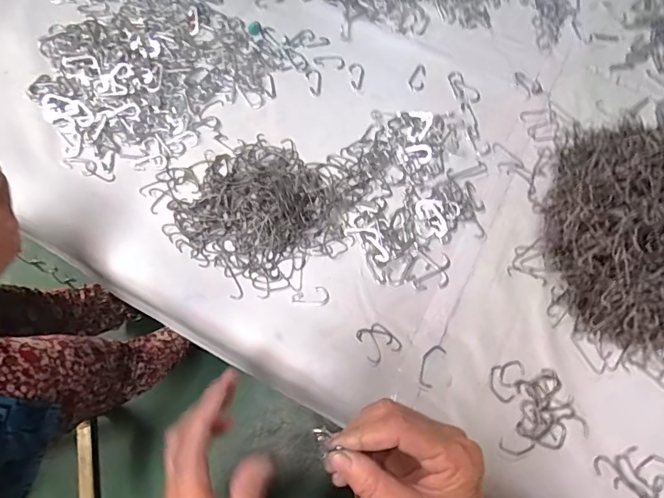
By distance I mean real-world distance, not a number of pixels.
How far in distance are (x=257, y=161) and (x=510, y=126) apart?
11.28 inches

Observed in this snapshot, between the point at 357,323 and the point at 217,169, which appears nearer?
the point at 357,323

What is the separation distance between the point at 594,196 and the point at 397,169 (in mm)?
189

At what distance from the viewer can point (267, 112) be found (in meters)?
0.515

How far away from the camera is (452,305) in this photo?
0.448 metres

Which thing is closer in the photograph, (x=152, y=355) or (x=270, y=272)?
(x=270, y=272)

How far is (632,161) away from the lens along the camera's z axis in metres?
0.387

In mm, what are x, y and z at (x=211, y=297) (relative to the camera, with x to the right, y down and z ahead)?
(-116, 46, 436)

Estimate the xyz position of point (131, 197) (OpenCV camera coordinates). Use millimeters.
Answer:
(-208, -54, 472)

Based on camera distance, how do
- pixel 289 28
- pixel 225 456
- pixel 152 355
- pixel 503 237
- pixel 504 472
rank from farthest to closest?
1. pixel 225 456
2. pixel 152 355
3. pixel 289 28
4. pixel 503 237
5. pixel 504 472

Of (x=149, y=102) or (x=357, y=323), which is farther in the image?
(x=149, y=102)

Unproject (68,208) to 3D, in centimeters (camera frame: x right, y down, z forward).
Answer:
(-26.9, -4.2, 46.4)

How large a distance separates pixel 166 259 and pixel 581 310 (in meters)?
0.399

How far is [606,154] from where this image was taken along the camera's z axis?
418mm

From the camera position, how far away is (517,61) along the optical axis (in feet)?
1.754

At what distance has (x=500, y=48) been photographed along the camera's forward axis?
0.541m

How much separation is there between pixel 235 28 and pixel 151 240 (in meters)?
0.277

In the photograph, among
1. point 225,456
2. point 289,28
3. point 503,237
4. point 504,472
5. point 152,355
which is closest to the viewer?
point 504,472

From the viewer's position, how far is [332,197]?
18.86 inches

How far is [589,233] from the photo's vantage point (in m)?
0.401

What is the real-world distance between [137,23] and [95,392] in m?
0.523

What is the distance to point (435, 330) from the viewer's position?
1.438 feet

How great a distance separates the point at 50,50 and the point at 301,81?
0.288 m
